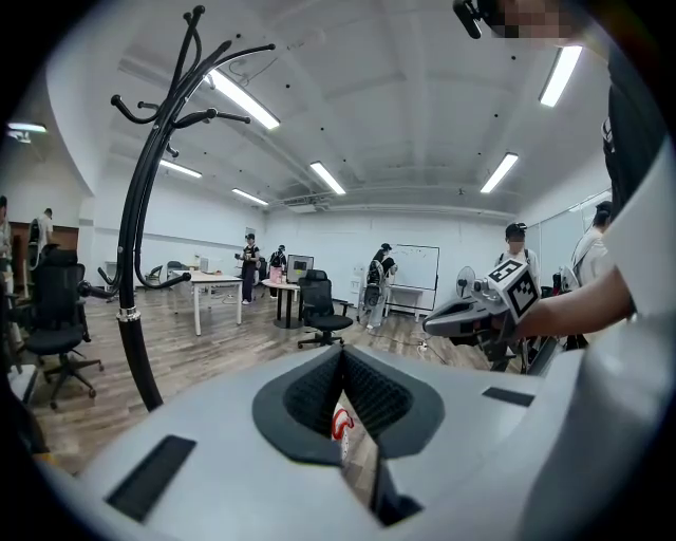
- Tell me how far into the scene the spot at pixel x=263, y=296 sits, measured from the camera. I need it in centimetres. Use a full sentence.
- The camera is separated from the spot at pixel x=263, y=296 by 430.9 centimetres.
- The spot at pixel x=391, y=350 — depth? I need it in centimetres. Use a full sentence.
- Seen from the camera, the spot at pixel x=391, y=350 lies at a depth of 204.5 centimetres.
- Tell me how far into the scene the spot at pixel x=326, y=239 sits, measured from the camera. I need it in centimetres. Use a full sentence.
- The depth of the spot at pixel x=326, y=239 is 488.0 centimetres.
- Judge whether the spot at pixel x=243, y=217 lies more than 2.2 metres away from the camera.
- Yes
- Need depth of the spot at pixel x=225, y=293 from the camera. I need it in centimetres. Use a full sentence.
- In camera coordinates, the spot at pixel x=225, y=293 has a depth of 395.6 centimetres.
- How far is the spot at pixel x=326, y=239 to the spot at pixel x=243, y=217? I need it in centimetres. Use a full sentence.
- The Euclidean distance from the spot at pixel x=326, y=239 to the spot at pixel x=243, y=217 measures 322.6 centimetres.
